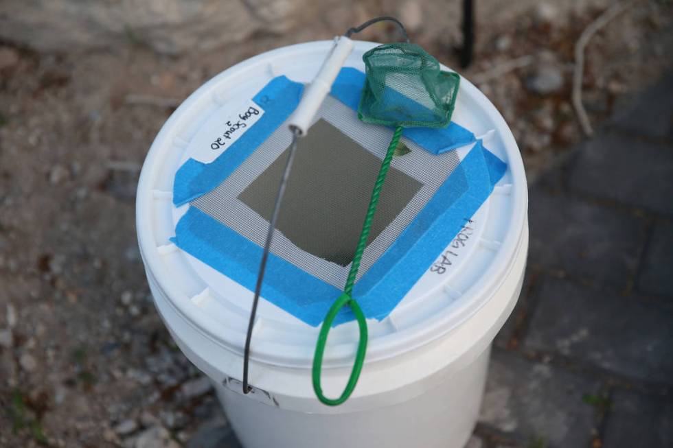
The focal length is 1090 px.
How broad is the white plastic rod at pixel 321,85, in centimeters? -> I'd say 1.4 centimeters.
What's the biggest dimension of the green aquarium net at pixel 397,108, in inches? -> 12.0 inches.
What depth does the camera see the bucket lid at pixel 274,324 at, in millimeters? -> Its depth is about 819 millimeters.
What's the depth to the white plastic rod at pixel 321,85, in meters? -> It's about 0.786 meters away.
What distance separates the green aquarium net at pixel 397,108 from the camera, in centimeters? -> Estimated at 90.0 centimeters.
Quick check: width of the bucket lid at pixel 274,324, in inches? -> 11.6 inches, roughly.
